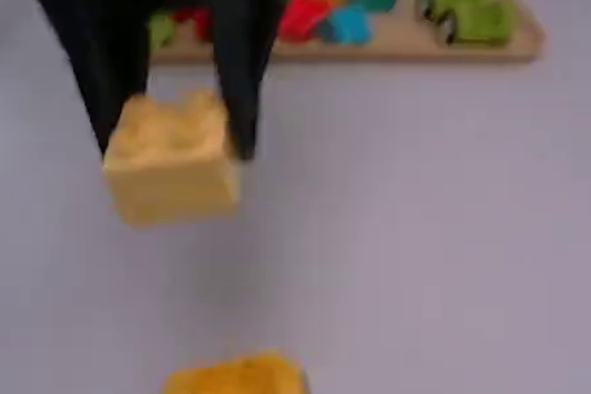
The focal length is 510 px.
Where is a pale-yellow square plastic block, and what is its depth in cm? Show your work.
Position in the image: (171, 168)
Edges: (104, 167), (230, 147)
Apparent size = √((230 − 104)² + (167 − 147)²) = 128 px
Actual size ≈ 3.2 cm
Distance from the camera = focal length × actual size ÷ apparent size = 510 × 3.2 ÷ 128 = 12.8 cm
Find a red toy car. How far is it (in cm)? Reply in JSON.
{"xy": [305, 12], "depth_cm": 43.9}
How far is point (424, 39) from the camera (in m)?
0.447
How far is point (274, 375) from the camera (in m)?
0.209
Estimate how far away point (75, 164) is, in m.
0.323
